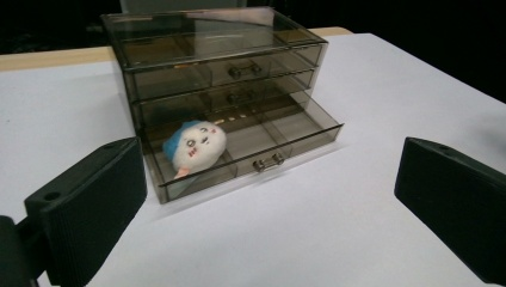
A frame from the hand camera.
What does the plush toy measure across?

6.1cm.

